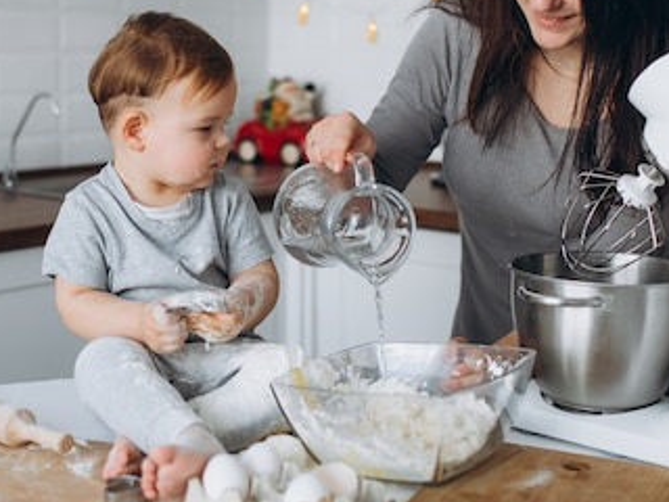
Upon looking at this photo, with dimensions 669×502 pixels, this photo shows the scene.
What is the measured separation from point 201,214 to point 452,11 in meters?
0.60

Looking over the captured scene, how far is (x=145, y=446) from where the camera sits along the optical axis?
1.16 metres

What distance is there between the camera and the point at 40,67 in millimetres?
2942

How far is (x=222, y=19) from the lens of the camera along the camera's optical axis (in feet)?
11.0

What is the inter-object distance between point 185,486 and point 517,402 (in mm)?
339

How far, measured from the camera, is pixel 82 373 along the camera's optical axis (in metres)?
1.24

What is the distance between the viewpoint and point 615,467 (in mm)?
1204

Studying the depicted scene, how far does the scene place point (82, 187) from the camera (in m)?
1.39

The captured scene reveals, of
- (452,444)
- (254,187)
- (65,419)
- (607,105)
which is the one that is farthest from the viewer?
(254,187)

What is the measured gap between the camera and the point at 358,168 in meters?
1.40

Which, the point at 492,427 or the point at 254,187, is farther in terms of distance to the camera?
the point at 254,187

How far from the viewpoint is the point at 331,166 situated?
147 centimetres

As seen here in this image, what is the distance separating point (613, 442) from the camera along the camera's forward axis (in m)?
1.25

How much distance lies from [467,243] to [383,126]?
26 cm

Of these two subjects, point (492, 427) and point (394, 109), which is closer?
point (492, 427)

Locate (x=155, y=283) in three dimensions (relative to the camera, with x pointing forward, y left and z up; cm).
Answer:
(136, 20, -4)

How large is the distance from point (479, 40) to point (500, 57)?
0.19 ft

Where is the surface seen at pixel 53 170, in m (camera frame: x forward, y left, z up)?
(3.01, 0.69, 0.20)

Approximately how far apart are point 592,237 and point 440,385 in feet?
1.69

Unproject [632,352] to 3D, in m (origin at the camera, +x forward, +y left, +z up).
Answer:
(1.28, -0.29, -0.10)

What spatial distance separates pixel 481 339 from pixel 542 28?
1.83ft

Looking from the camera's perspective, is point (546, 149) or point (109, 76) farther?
point (546, 149)

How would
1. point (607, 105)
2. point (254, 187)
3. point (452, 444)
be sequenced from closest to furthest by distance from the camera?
point (452, 444), point (607, 105), point (254, 187)
